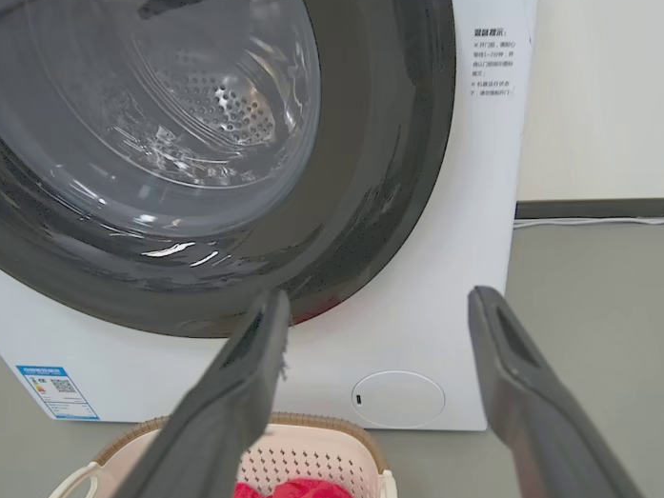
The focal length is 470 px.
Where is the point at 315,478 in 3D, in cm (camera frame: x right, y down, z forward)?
(-1.7, 24.8, 52.3)

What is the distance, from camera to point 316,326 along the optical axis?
0.503 meters

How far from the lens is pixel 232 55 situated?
1.233 feet

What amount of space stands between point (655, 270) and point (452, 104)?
64.9cm

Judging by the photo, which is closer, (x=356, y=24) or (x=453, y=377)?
(x=356, y=24)

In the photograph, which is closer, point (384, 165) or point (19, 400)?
point (384, 165)

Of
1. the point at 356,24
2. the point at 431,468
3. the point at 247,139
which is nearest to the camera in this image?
the point at 356,24

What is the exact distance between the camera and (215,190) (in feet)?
1.431

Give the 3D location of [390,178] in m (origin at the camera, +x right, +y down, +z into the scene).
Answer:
(0.043, -0.052, 0.341)

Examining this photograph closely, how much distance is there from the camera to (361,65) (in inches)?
11.75

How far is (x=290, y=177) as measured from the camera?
0.380 m

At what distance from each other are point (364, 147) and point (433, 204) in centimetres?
9.2

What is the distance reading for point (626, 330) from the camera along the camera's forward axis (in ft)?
2.179

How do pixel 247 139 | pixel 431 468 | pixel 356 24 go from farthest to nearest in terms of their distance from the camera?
pixel 431 468 → pixel 247 139 → pixel 356 24

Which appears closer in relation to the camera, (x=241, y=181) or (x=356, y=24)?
(x=356, y=24)

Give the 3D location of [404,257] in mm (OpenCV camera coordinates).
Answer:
(66, 8, 429)

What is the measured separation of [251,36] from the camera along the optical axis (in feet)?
1.181

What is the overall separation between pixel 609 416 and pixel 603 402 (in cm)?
2.0

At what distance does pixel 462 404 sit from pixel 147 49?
49.6cm

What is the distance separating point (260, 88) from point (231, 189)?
0.095 meters

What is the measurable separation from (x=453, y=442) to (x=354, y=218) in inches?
14.30

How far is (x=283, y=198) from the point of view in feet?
1.264

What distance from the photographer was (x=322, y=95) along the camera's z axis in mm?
323
